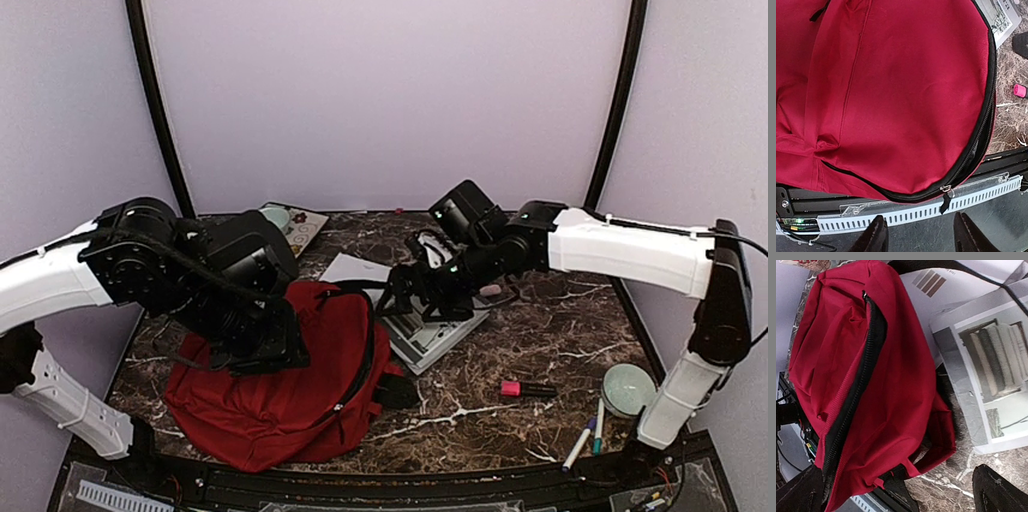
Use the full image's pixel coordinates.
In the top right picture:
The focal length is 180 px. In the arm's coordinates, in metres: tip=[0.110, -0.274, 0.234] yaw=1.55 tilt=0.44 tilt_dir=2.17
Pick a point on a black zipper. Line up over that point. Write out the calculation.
Black zipper: pixel (985, 121)
Going straight down, the gripper lands at: (882, 155)
Error right in the image: about 0.086 m
Error up in the image: about 0.045 m
Image right, in the arm's axes = (cos(yaw), sin(yaw)) = (cos(1.55), sin(1.55)) = (0.021, 1.000)
Image up, in the arm's axes = (-sin(yaw), cos(yaw)) = (-1.000, 0.021)
Move = error right * image right + error up * image up = 0.086 * (0.021, 1.000) + 0.045 * (-1.000, 0.021) = (-0.043, 0.087) m
Goal = tip + move = (0.110, -0.274) + (-0.043, 0.087) = (0.067, -0.187) m
Distance to move = sqrt((-0.043)^2 + 0.087^2) = 0.097 m
Already lined up (within 0.02 m)? 0.097 >= 0.02, so no
